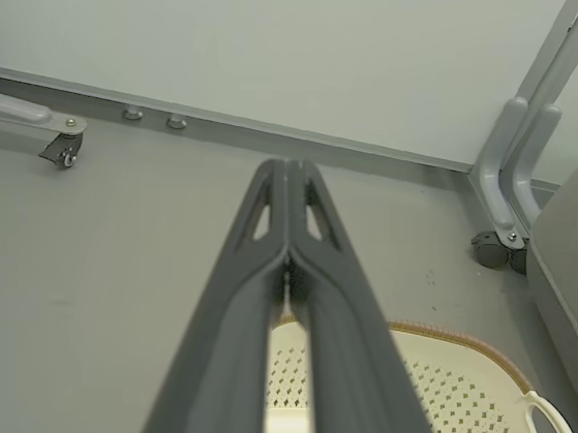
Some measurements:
how about the point at column 399, row 148, is it farther than 40 cm from the camera
Answer yes or no. yes
distance from camera to the point at column 436, row 249? It's about 89.1 cm away.
Is the point at column 139, row 313 or is the point at column 249, row 278 the farther one from the camera? The point at column 139, row 313, I'd say.
In this picture, how far from the camera is the point at column 295, row 82? Its depth is about 86.4 cm.
What's the z-distance of the point at column 394, row 124 from the camera? The camera is 92.2 cm from the point at column 394, row 124.
Distance, the point at column 295, row 82 to the point at column 394, row 124? About 20.2 cm.
Estimate the distance between the camera and the point at column 79, row 113. Around 93.3 cm.
